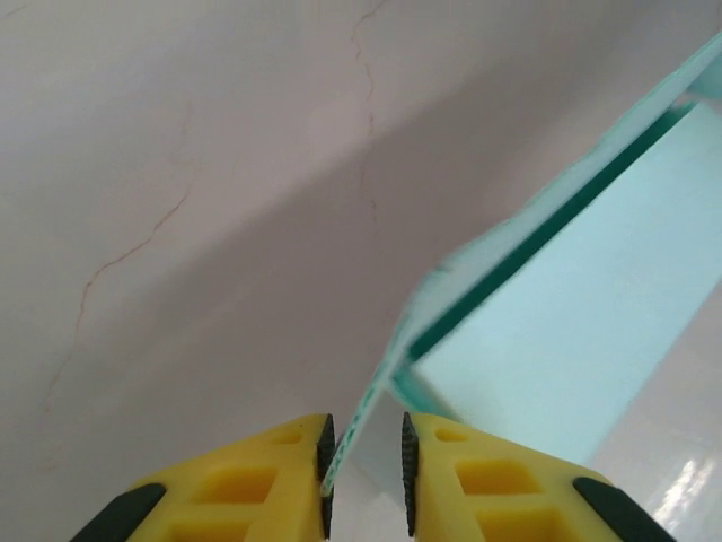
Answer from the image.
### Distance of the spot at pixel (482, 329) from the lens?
114 millimeters

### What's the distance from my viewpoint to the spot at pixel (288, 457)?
71 millimeters

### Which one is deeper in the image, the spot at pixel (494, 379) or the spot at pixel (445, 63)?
The spot at pixel (445, 63)

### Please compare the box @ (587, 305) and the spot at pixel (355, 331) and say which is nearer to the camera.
The box @ (587, 305)

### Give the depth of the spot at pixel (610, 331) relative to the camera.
117 millimeters

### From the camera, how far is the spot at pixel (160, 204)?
250 millimeters

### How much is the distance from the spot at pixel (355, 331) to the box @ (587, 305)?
125 millimeters

